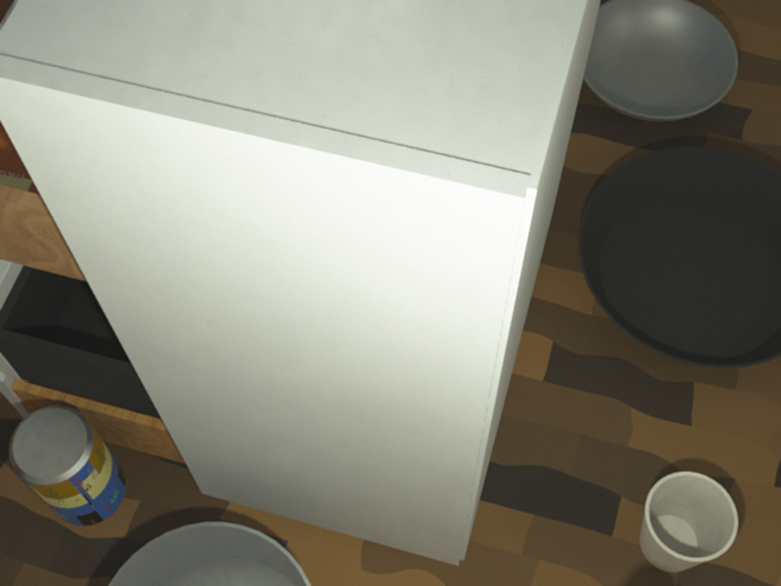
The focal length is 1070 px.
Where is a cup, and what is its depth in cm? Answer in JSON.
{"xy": [686, 522], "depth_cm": 92.4}
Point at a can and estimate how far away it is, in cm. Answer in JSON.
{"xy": [67, 465], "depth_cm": 83.1}
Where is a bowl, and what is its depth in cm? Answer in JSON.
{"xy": [659, 59], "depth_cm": 116.6}
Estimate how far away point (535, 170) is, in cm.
41.8
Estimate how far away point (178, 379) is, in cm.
70.3
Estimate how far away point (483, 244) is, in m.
0.449
